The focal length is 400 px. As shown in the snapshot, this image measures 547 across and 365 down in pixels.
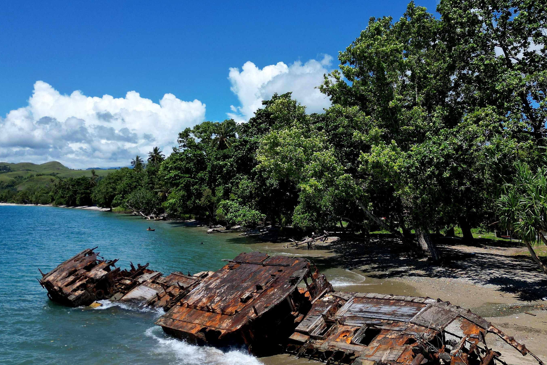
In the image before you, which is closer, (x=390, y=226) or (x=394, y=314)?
(x=394, y=314)

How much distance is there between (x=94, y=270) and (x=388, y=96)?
63.3 ft

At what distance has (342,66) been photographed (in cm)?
2606

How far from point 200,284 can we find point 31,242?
1390 inches

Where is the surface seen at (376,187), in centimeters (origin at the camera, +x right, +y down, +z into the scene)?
(637, 36, 2472)

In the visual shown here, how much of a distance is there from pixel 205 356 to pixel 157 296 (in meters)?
6.87

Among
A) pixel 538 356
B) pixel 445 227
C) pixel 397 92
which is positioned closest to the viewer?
pixel 538 356

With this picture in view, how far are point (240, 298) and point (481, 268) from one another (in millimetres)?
15979

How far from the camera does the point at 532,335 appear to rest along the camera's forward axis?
11875mm

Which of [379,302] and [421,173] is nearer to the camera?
[379,302]

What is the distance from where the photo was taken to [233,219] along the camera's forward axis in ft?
137

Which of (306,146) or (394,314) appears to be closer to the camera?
(394,314)

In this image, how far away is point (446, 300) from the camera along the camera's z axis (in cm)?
1643

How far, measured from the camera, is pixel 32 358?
1252 cm

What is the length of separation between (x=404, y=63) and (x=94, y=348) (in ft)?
71.4

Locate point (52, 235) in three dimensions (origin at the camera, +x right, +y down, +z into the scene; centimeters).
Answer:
(-2674, 653, 4913)

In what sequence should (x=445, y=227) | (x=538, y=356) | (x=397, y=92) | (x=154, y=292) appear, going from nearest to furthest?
(x=538, y=356)
(x=154, y=292)
(x=397, y=92)
(x=445, y=227)

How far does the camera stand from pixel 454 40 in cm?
2279

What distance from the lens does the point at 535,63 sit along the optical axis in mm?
19314

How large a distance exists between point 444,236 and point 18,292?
1281 inches

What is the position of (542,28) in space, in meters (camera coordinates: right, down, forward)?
(12.94, -7.39, 19.61)

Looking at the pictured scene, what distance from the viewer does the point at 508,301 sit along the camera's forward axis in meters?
16.0

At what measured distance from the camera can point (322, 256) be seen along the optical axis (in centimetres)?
3023
